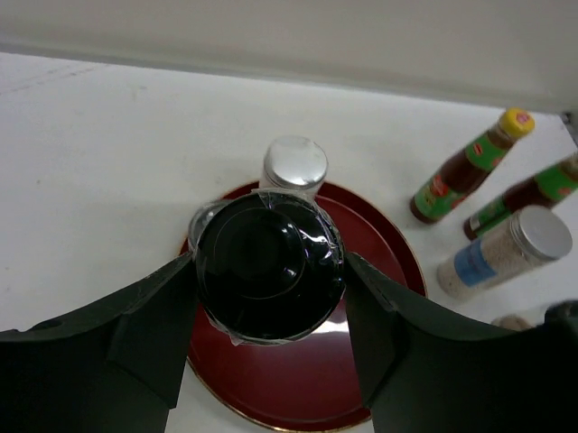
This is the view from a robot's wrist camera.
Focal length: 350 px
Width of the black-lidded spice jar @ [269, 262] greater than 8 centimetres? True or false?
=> false
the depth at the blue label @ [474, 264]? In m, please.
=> 0.405 metres, roughly.
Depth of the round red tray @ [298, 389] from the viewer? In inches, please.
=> 14.6 inches, roughly.
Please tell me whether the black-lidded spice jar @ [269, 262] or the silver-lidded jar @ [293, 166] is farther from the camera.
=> Looks like the silver-lidded jar.
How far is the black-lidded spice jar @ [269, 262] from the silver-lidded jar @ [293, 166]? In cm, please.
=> It comes to 20.5 centimetres.
